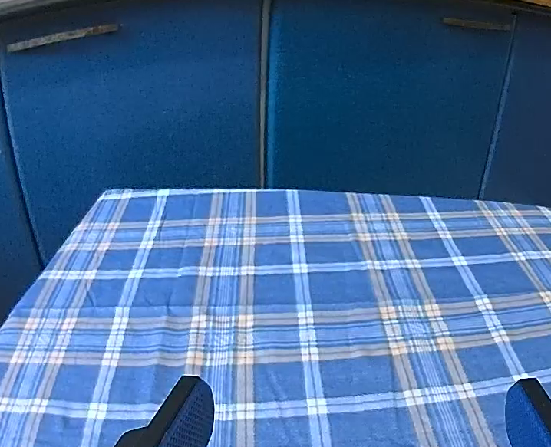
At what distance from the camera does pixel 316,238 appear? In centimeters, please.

46.7 cm, roughly.

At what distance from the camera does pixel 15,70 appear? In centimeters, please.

54.9 cm, roughly.

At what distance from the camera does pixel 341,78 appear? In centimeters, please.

70.4 cm, roughly.

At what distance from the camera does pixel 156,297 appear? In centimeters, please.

39.4 cm, roughly.

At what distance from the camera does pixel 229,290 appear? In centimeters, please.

39.9 cm, roughly.

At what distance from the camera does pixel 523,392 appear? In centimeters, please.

9.2 cm, roughly.

